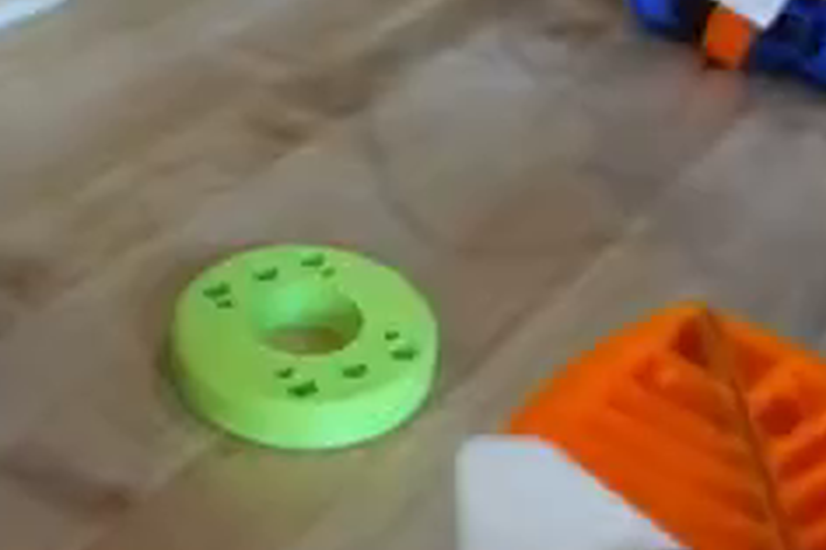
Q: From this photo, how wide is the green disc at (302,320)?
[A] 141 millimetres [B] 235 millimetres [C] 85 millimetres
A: C
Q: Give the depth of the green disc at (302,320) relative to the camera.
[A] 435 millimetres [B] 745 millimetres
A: A
